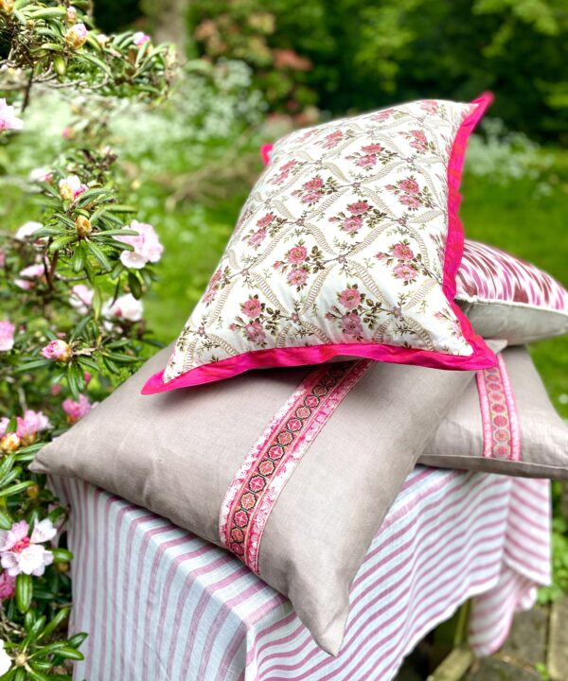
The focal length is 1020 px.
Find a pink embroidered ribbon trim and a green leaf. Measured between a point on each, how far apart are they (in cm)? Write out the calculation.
Pink embroidered ribbon trim: at (281, 455), depth ≈ 115.4 cm
Green leaf: at (24, 592), depth ≈ 124.2 cm
Offset in the image plane ≈ 35.9 cm
Depth offset = 124.2 - 115.4 = 8.8 cm
Distance = sqrt(offset in the image plane^2 + depth offset^2) = sqrt(35.9^2 + 8.8^2) = 37.0 cm
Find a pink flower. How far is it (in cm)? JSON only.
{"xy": [141, 246], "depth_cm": 133.1}
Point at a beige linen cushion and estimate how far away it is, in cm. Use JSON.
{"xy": [233, 430], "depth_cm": 118.7}
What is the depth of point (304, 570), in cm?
109.0
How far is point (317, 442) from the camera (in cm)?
117.1
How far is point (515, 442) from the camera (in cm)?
133.3
